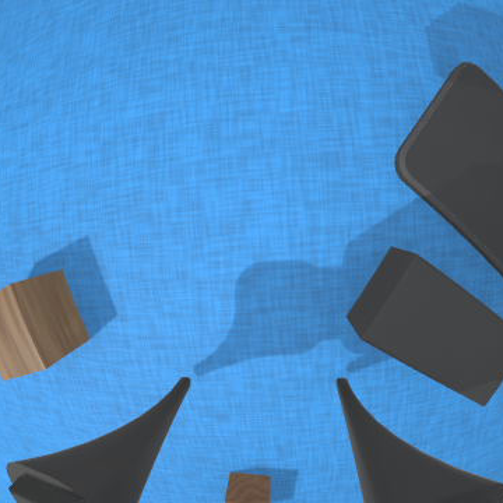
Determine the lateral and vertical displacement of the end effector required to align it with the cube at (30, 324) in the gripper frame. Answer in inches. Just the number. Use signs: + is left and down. 3.4, -1.1
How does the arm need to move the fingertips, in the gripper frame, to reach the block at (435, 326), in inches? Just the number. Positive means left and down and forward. -2.3, -1.2, -0.7
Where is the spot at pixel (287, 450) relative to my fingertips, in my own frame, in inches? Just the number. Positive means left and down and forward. -0.4, 1.7, 0.2
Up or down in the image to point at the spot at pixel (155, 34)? up
